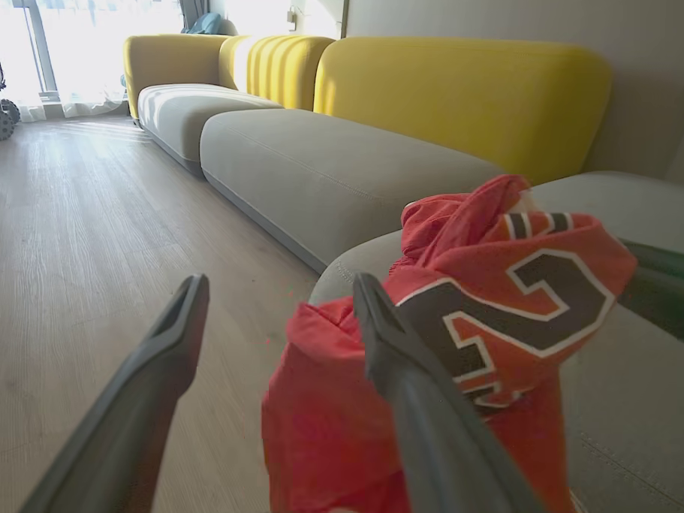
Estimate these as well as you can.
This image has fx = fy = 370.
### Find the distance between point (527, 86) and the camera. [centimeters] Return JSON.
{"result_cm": 110.6}

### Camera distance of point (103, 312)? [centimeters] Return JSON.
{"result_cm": 90.4}

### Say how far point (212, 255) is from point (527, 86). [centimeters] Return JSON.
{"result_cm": 109.6}

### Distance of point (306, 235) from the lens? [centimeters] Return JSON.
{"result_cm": 106.3}

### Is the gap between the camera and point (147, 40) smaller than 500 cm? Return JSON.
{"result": true}

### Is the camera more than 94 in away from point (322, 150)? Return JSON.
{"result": false}

